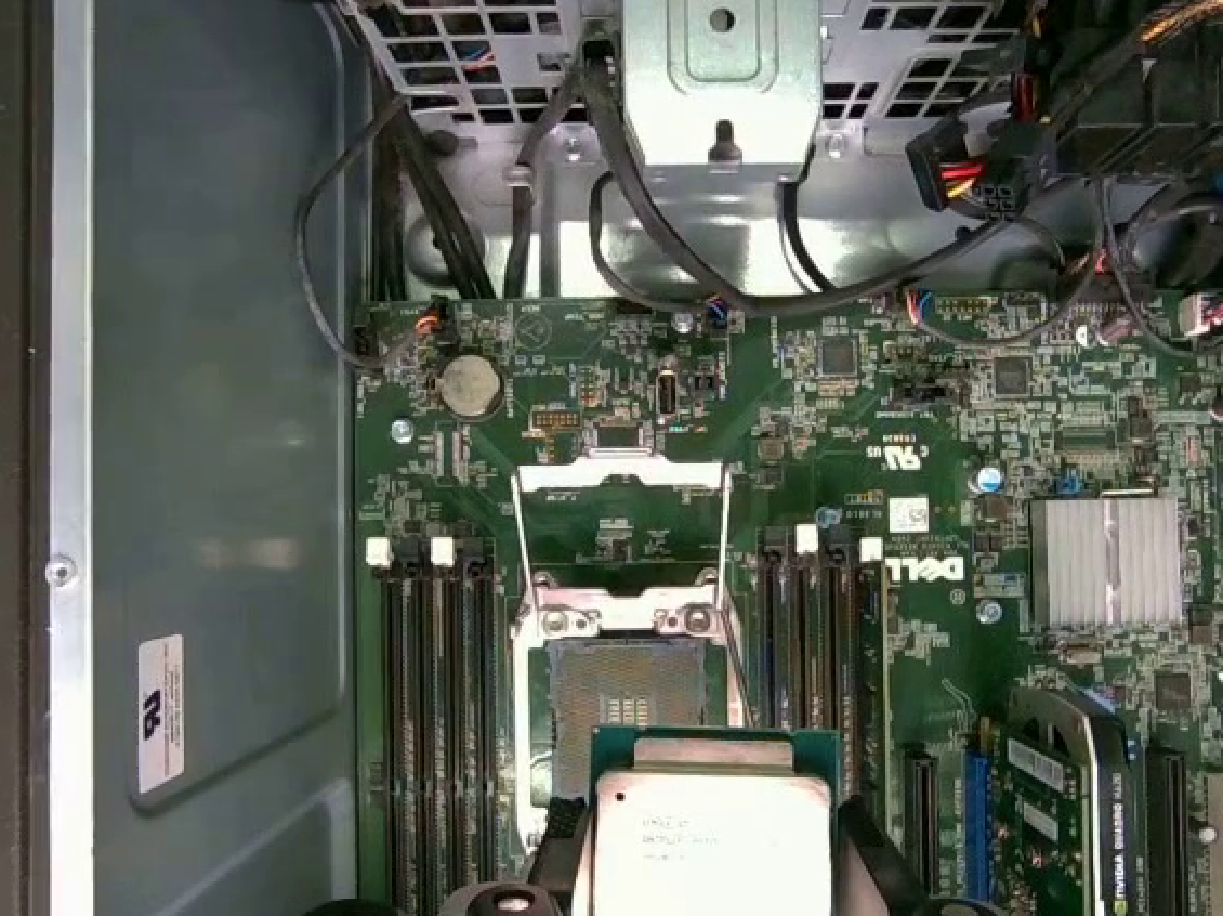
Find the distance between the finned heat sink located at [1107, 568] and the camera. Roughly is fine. 0.28 m
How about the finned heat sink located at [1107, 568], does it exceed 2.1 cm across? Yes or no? yes
